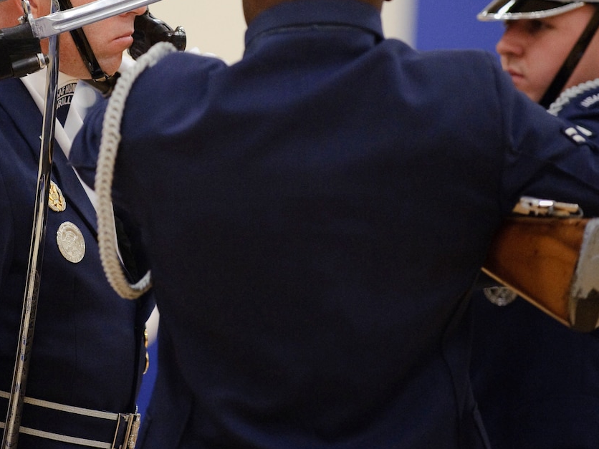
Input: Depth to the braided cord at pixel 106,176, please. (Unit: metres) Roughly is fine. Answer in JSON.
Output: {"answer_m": 1.9}
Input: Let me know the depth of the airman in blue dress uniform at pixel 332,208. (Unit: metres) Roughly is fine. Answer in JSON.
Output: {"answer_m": 1.8}
